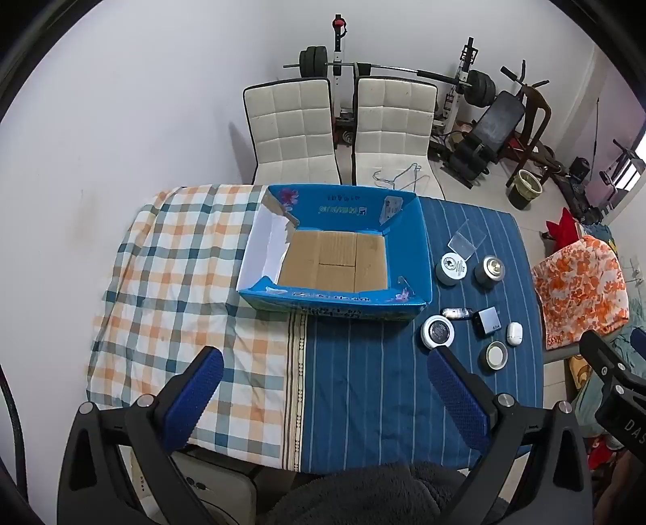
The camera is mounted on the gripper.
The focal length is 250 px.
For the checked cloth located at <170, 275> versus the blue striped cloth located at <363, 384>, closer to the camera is the blue striped cloth.
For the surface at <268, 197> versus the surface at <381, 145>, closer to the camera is the surface at <268, 197>.
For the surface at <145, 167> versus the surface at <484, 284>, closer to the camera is the surface at <484, 284>.
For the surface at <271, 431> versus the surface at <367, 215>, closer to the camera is the surface at <271, 431>.
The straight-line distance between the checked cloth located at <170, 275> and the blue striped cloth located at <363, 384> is 52.5 centimeters.
